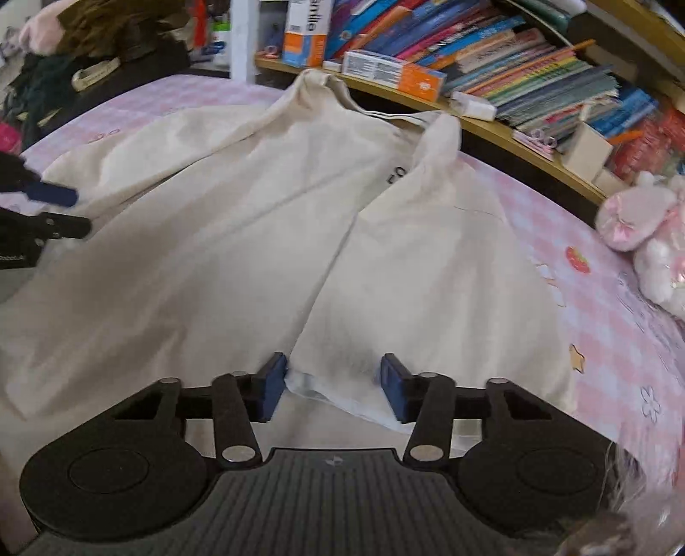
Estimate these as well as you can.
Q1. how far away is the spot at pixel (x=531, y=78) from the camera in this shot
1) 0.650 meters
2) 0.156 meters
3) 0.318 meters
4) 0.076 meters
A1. 3

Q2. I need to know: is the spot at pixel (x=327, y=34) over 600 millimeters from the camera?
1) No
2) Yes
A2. 1

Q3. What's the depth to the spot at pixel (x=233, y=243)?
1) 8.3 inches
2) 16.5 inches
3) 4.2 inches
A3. 1

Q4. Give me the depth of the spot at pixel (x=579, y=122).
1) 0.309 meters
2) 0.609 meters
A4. 1

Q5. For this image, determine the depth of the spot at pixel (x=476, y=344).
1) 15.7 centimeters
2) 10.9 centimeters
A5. 1

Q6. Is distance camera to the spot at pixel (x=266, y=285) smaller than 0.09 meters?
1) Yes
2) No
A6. 2

